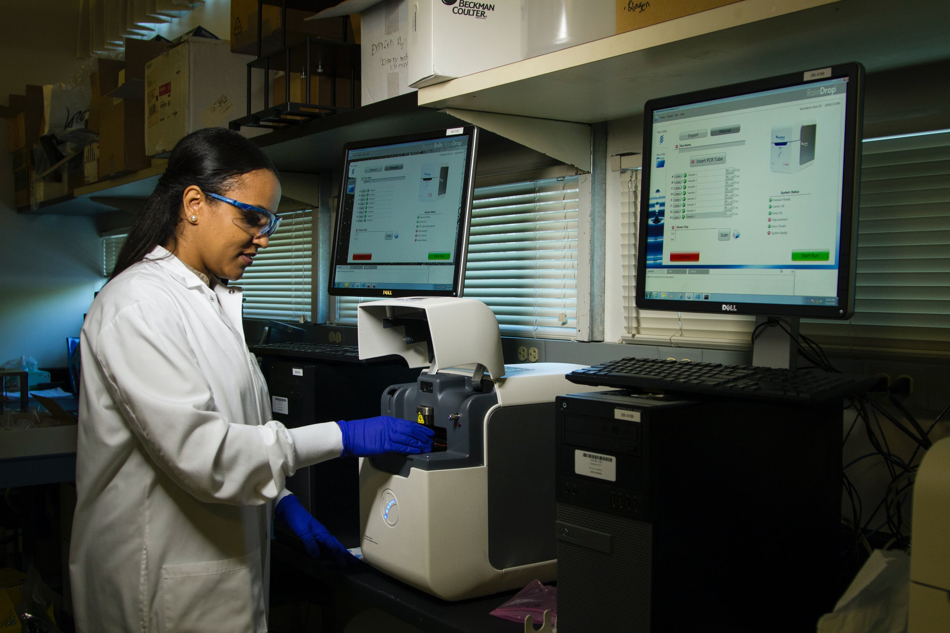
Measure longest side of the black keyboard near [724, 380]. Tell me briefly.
0.42m, roughly.

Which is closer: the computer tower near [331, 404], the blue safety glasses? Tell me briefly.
The blue safety glasses is closer.

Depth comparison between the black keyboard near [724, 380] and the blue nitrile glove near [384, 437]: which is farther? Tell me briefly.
The blue nitrile glove is farther.

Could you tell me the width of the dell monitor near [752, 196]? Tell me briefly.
Best guess: 0.42m.

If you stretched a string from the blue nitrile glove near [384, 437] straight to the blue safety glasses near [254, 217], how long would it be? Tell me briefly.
They're about 0.43m apart.

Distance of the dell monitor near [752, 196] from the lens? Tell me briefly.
1.67m from the camera.

